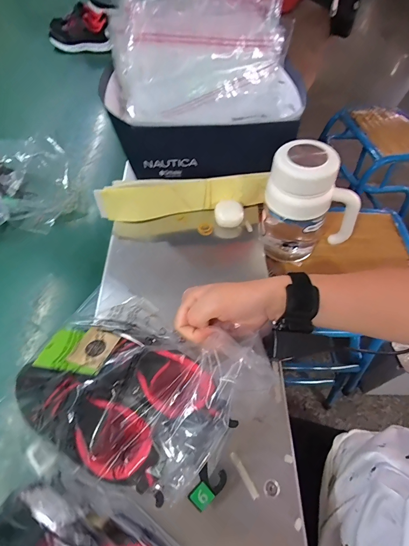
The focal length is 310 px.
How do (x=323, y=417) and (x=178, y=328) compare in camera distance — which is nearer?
(x=178, y=328)

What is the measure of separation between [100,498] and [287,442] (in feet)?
0.642

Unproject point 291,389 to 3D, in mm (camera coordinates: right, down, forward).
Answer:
(288, 386, 1038)

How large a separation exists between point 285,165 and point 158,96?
1.034ft

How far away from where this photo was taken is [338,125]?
109.9 cm

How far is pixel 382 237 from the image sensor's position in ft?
1.907

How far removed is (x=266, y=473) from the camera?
33.0 centimetres

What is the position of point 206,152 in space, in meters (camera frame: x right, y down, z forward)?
(0.003, -0.182, 0.474)

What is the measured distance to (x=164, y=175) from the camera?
0.498m

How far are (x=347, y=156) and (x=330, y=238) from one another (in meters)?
1.066

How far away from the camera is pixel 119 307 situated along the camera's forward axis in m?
0.400

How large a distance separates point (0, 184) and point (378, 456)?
2.242ft

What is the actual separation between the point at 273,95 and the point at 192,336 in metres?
0.502

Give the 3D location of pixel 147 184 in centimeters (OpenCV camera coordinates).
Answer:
(-9.0, -13.9, 49.6)

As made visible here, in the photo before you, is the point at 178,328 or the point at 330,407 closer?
the point at 178,328

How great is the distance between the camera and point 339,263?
553 millimetres

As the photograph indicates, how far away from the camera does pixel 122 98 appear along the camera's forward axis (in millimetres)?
587

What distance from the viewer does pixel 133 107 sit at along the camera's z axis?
58.0 cm

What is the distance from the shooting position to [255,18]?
56.3cm

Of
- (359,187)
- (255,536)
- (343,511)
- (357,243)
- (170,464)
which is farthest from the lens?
(359,187)

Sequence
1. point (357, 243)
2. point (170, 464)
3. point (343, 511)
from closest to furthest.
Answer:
point (170, 464)
point (343, 511)
point (357, 243)

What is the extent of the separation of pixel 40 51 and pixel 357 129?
3.220 ft
